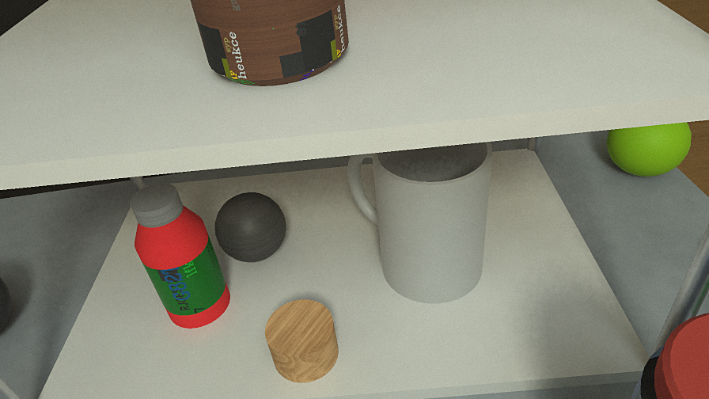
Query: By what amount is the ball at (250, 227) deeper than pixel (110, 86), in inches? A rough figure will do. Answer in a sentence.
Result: From the camera, the ball at (250, 227) is more distant than pixel (110, 86) by 5 inches.
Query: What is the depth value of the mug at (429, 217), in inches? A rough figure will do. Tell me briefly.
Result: The camera depth at the mug at (429, 217) is 13 inches.
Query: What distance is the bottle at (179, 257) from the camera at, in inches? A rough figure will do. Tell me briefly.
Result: The depth of the bottle at (179, 257) is 13 inches.
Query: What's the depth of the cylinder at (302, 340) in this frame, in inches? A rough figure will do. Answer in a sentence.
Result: In this image, the depth of the cylinder at (302, 340) is roughly 13 inches.
